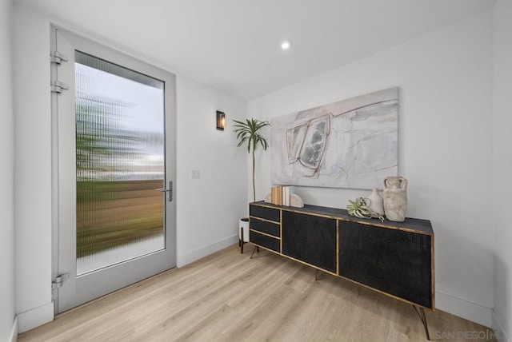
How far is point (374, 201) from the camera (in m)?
1.859
